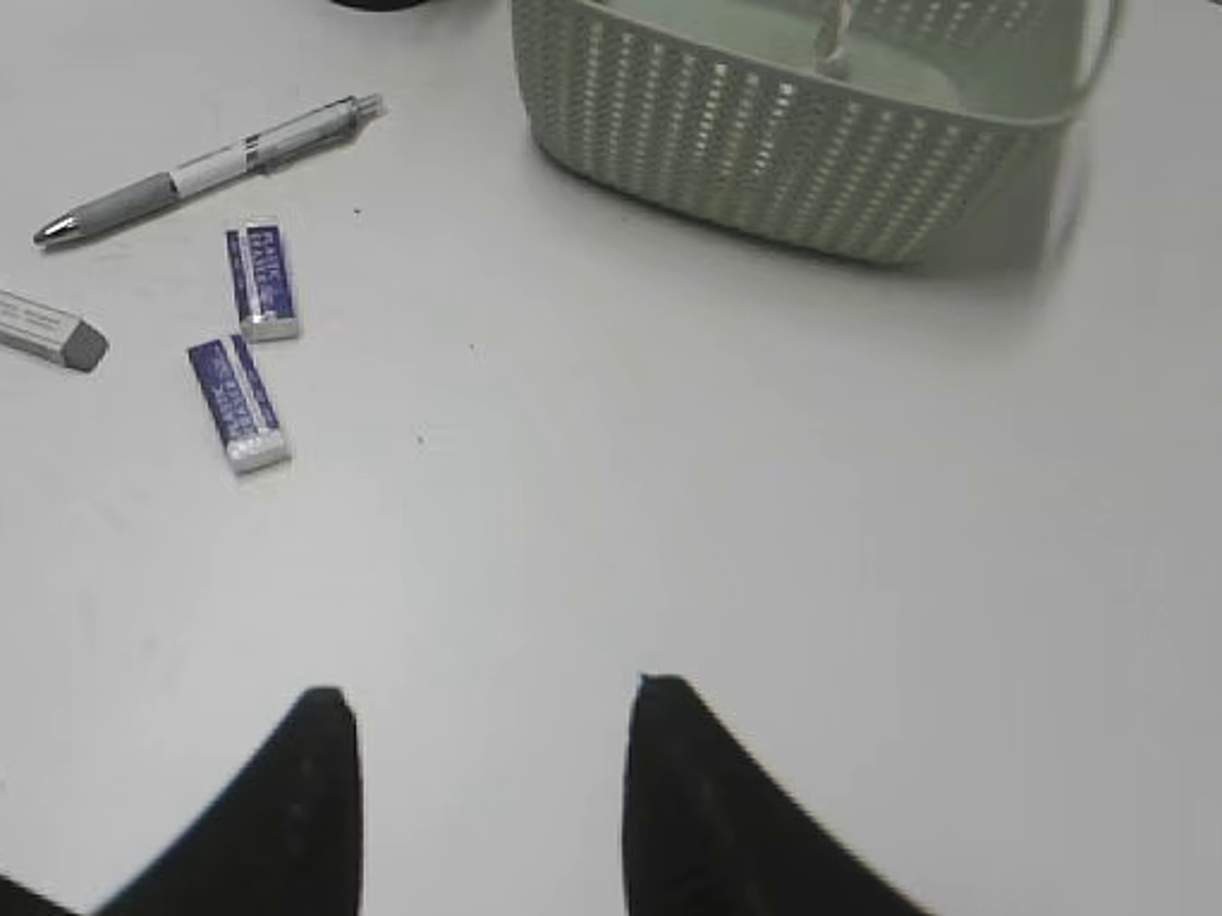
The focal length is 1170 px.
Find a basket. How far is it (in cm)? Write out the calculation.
Location: (716, 108)
Edge pixels: (532, 131), (1062, 131)
Size in pixels = 1062 - 532 = 530 px
Actual size ≈ 18.8 cm
Distance from the camera = focal length · actual size / size in pixels = 1170 · 18.8 / 530 = 41.5 cm
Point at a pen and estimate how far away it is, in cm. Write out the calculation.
Location: (340, 120)
Edge pixels: (34, 241), (381, 105)
Size in pixels = √((381 - 34)² + (241 - 105)²) = 373 px
Actual size ≈ 14.6 cm
Distance from the camera = focal length · actual size / size in pixels = 1170 · 14.6 / 373 = 45.8 cm
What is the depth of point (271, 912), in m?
0.078
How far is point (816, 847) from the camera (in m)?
0.088
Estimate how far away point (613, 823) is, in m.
0.357
